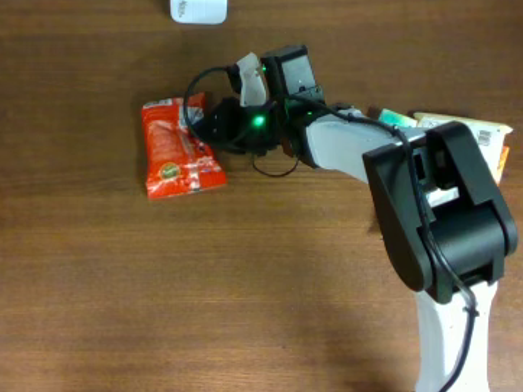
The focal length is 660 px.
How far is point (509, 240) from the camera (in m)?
0.547
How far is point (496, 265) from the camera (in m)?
0.556
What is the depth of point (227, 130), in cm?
87.2
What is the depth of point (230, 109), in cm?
88.0
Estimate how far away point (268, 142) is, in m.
0.875
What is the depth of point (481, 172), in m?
0.554
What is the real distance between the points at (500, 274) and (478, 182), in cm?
8.3
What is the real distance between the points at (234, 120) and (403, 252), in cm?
37.3
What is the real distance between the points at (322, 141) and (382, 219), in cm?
16.1
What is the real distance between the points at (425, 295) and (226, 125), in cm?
37.5
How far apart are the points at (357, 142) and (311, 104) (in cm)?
18.2
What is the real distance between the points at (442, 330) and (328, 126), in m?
0.237
